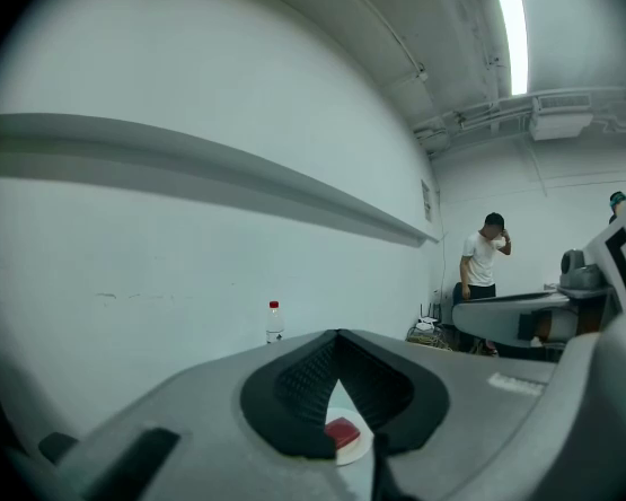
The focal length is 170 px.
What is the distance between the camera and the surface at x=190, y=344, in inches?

approx. 20 in

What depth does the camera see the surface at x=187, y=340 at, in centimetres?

approx. 52 cm

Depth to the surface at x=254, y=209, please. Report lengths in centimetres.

approx. 74 cm

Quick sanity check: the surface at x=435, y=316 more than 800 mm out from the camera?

yes

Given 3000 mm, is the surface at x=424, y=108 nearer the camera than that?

yes

